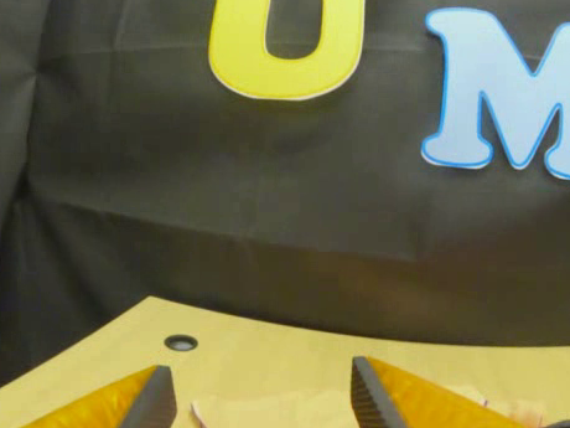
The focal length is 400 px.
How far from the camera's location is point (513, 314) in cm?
66.6

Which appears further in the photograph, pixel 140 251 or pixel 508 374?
pixel 140 251

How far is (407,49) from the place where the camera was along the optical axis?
26.25 inches

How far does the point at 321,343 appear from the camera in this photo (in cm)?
71.7

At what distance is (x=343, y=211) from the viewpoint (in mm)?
719

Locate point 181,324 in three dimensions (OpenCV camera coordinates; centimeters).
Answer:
(-20.1, 25.0, 73.8)

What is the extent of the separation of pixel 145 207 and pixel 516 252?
2.486 feet

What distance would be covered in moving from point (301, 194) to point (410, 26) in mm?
430

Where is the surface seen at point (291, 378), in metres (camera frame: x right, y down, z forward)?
(0.014, 0.304, 0.594)

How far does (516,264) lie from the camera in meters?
0.65

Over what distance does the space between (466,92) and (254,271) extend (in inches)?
21.88

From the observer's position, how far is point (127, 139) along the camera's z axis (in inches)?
32.44

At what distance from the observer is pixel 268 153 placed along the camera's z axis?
745 mm

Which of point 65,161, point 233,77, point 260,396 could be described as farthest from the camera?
point 65,161

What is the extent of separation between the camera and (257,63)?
0.74 m

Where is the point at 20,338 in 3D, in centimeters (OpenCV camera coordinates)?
(-78.0, 43.7, 94.1)

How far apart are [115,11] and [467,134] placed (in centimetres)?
88.7

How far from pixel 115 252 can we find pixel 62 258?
0.611 ft

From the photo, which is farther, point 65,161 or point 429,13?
point 65,161

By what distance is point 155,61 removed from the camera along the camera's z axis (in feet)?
2.63

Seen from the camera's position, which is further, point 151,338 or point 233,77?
point 233,77

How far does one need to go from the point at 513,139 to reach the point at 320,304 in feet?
1.66

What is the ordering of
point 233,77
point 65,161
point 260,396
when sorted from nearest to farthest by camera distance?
point 260,396, point 233,77, point 65,161
